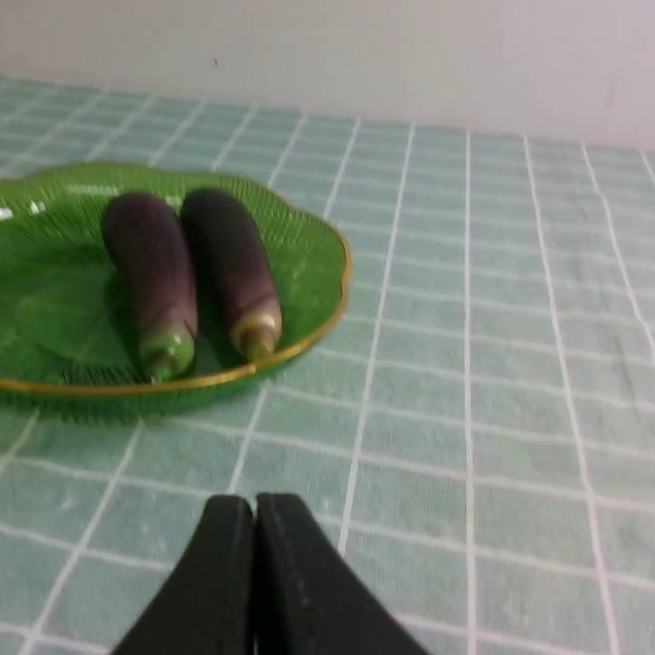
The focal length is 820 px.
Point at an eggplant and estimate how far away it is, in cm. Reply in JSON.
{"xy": [147, 248], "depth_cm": 43.9}
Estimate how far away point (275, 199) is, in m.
0.52
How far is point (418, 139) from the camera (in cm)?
72.8
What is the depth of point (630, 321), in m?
0.47
